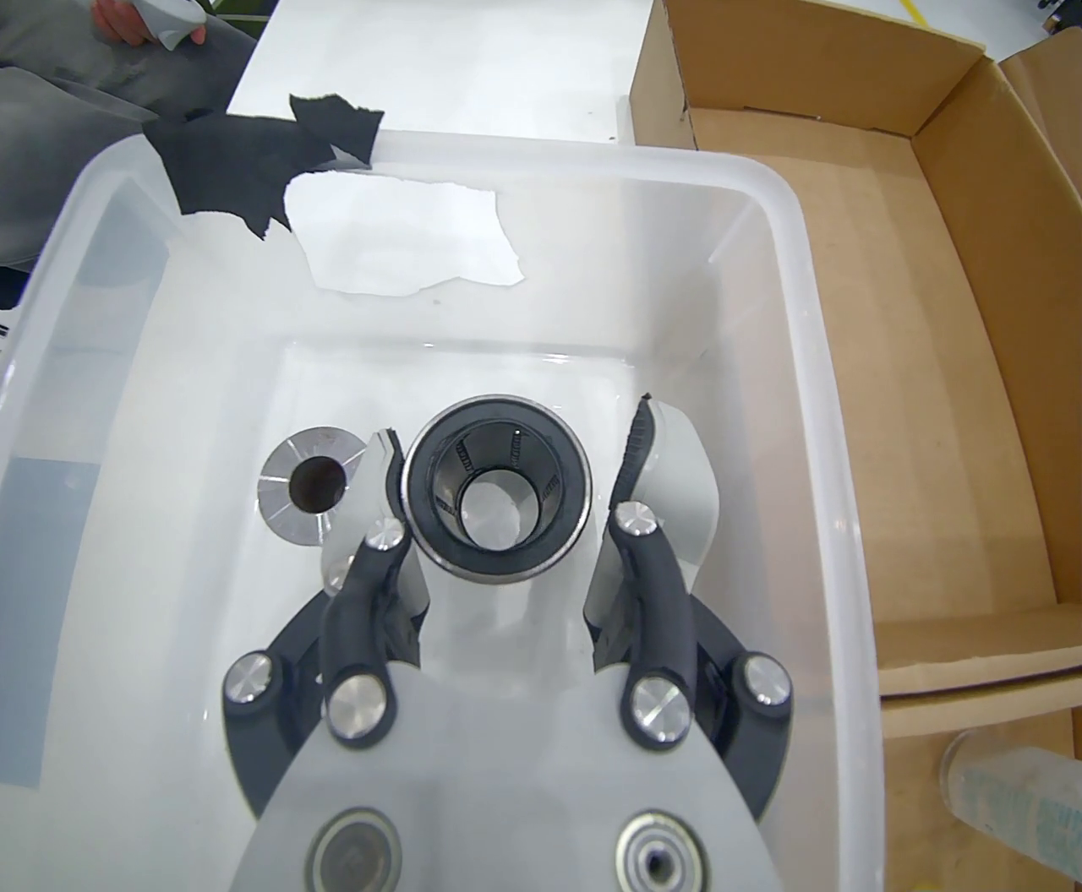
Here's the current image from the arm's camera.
How broad is the torn white paper label at (x=397, y=242) (mm)?
71

How far off is the torn white paper label at (x=397, y=242) from whoever took this picture (mm)?
137

